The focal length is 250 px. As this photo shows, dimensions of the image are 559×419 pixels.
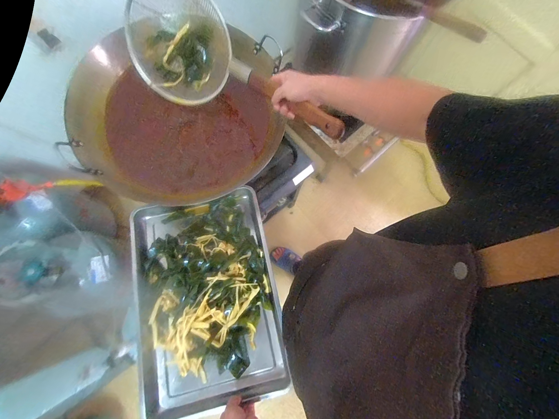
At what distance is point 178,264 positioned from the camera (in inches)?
31.00

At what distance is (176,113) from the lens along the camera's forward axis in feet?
2.587

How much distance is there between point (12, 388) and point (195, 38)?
3.146ft

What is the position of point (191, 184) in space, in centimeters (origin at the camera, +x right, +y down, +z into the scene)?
(-26.5, -7.4, 74.8)

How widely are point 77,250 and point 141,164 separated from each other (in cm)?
48.8

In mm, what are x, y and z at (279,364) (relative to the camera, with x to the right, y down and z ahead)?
(0, 450, 726)

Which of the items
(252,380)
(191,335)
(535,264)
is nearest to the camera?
(535,264)

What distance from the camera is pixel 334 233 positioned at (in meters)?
1.568

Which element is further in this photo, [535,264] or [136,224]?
[136,224]

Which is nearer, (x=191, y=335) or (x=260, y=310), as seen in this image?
(x=191, y=335)

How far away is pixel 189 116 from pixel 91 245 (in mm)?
638

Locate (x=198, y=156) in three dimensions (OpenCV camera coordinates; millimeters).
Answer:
(-254, -167, 781)

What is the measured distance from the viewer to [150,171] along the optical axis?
73.0cm

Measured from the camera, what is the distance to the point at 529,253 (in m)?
0.174

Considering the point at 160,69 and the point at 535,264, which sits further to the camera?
the point at 160,69

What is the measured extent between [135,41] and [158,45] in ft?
0.196

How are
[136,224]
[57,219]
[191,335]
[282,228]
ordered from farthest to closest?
[282,228] → [57,219] → [136,224] → [191,335]

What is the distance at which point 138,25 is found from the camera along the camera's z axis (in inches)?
27.15

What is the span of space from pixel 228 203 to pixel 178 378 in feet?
1.781

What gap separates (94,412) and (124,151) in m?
1.289

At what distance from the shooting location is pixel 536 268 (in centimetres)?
16.9

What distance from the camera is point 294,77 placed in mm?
533

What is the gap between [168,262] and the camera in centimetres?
78.5
